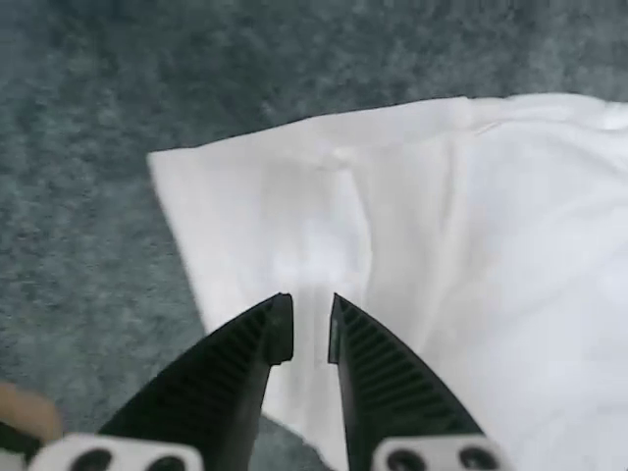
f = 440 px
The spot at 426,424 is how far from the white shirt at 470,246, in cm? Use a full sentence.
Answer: The actual distance between the white shirt at 470,246 and the spot at 426,424 is close to 9.3 centimetres.
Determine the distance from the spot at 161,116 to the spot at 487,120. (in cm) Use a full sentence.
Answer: The segment joining the spot at 161,116 and the spot at 487,120 has a length of 10.3 centimetres.
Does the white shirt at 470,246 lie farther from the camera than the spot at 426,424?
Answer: yes
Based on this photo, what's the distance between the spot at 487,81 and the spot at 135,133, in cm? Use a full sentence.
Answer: The Euclidean distance from the spot at 487,81 to the spot at 135,133 measures 11.0 centimetres.
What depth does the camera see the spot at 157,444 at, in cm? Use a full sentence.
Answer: The spot at 157,444 lies at roughly 7.5 centimetres from the camera.
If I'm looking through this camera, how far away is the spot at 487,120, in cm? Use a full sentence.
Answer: From where the picture was taken, the spot at 487,120 is about 14.6 centimetres away.
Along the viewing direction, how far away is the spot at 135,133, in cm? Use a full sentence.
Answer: By my estimate, the spot at 135,133 is 13.6 centimetres from the camera.
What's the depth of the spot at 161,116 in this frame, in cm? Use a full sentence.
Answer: The spot at 161,116 lies at roughly 13.5 centimetres from the camera.
